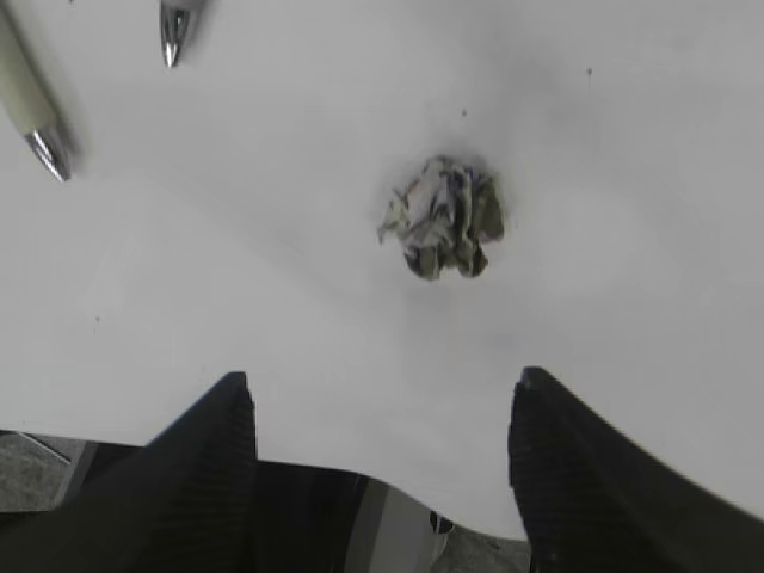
- Question for the scene: gripper goes 45 millimetres ahead in its facing direction — is the grey pen at pixel <30, 110> still beyond it?
- yes
- how far sideways is the grey pen at pixel <30, 110> from the tool tip
In millimeters, please.
- 100 millimetres left
